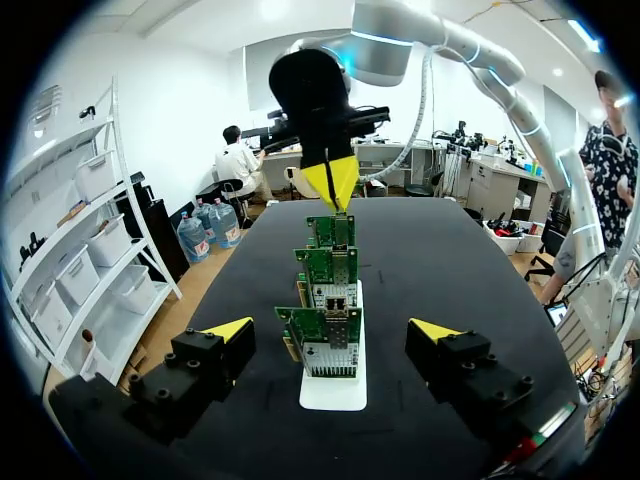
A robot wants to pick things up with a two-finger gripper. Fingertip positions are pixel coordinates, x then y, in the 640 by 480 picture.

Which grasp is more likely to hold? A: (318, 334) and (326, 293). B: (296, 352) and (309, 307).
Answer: B

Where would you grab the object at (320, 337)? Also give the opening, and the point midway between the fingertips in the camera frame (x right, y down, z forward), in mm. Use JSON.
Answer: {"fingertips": [[267, 333], [374, 321]], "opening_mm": 88, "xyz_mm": [-7, 68, 159]}

